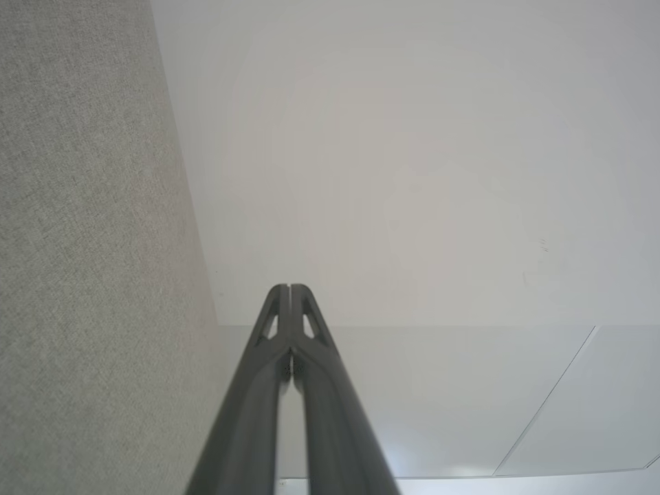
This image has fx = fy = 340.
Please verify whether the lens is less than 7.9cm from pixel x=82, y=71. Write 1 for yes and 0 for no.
0

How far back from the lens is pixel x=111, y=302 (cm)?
20.6cm

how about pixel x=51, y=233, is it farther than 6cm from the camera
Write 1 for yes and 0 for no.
1

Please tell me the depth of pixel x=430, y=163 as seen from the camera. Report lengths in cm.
50.4cm

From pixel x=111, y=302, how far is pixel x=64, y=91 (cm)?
13.0cm

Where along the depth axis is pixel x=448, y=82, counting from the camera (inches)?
17.4in

